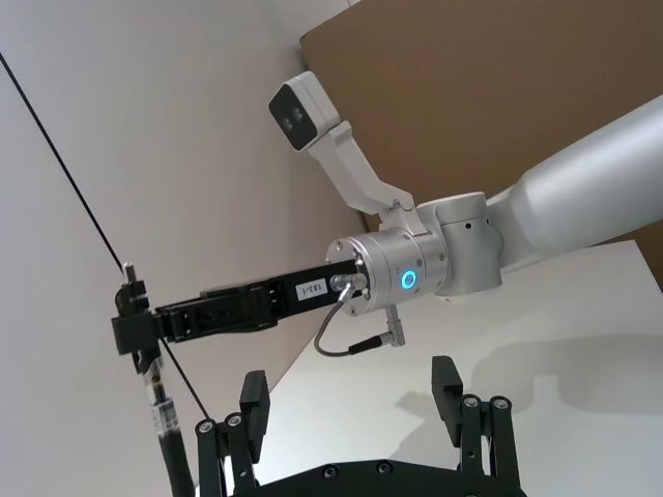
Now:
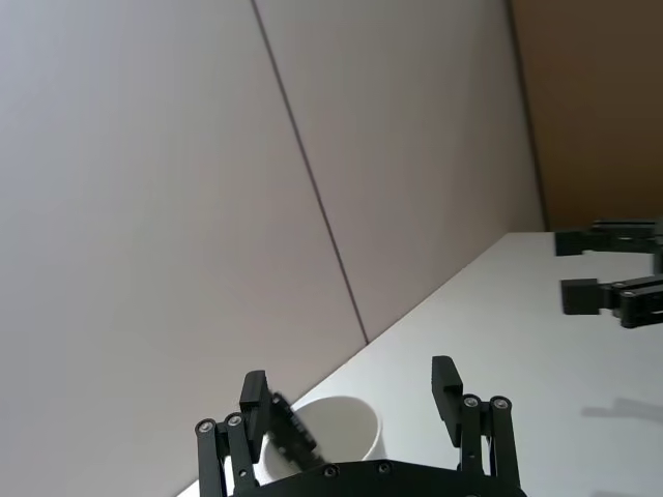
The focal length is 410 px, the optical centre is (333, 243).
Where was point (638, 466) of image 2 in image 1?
out of view
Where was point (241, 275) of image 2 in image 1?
[41, 424]
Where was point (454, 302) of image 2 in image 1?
[312, 378]
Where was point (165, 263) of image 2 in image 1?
out of view
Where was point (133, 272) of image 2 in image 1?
out of view
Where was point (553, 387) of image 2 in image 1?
[417, 454]
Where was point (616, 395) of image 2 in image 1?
hidden
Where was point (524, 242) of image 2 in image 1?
hidden
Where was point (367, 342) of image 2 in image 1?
hidden
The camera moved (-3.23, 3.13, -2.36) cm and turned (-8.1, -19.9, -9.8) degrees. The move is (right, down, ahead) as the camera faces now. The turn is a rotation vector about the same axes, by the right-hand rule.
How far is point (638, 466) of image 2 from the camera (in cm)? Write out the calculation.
In image 1: out of view, so can't triangulate
Depth by eye ≈ 30.5 cm
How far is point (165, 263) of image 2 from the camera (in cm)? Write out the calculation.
In image 1: out of view, so can't triangulate
Depth by eye ≈ 41.4 cm
